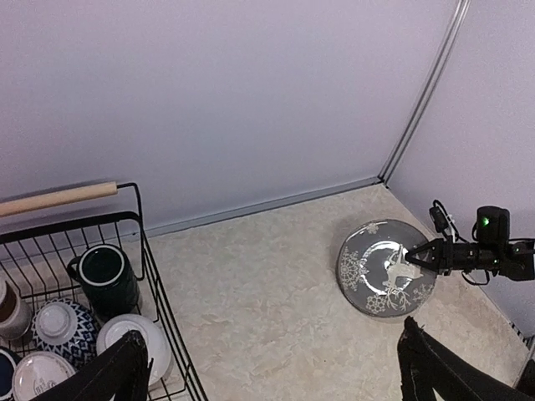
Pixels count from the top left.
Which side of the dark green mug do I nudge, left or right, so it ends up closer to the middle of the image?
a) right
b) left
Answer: b)
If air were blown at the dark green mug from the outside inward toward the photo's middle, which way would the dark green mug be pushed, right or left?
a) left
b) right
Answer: b)
